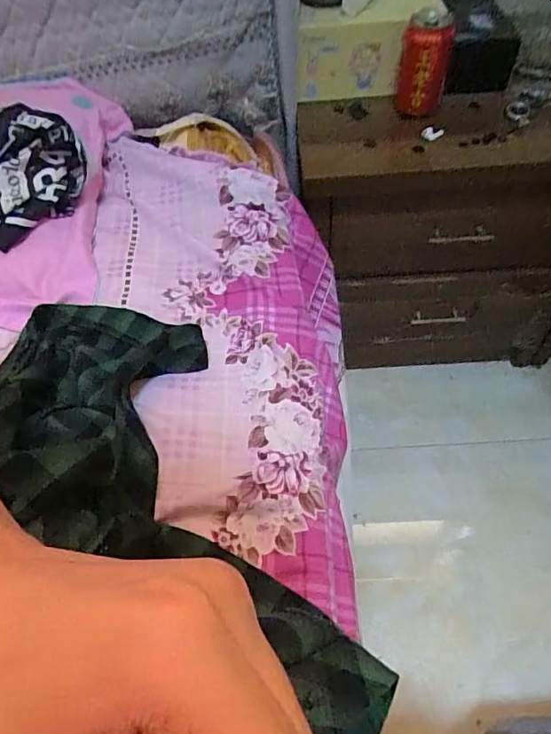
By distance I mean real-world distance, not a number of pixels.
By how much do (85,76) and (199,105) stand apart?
0.161 m

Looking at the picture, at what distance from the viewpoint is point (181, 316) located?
55.5 centimetres

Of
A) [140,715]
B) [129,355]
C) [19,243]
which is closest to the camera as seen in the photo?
[140,715]

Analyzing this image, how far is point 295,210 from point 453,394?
536 millimetres

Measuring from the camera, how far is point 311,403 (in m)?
0.521

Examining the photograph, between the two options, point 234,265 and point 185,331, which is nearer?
point 185,331

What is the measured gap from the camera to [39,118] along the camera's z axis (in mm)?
590

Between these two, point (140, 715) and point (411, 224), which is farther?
point (411, 224)

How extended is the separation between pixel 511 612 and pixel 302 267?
611mm

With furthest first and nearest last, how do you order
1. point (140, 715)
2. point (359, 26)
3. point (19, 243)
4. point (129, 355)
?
point (359, 26), point (19, 243), point (129, 355), point (140, 715)

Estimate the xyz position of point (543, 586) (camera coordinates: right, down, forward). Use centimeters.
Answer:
(42.2, 34.6, 79.9)

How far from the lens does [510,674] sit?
0.736m

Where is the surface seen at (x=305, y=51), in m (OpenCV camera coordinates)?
(0.042, -0.438, 0.707)

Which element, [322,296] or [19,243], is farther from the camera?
[322,296]

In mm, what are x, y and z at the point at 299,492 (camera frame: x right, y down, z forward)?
(22, 114, 457)

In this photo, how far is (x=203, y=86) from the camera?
0.740 meters

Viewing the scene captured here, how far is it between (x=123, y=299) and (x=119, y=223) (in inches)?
5.68

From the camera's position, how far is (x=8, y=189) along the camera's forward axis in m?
0.569

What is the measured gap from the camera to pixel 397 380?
101.8 centimetres

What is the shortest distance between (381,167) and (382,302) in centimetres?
25.6

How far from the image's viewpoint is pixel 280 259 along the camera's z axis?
23.35 inches

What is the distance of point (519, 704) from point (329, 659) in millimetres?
632

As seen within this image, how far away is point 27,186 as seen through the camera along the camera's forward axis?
22.44 inches
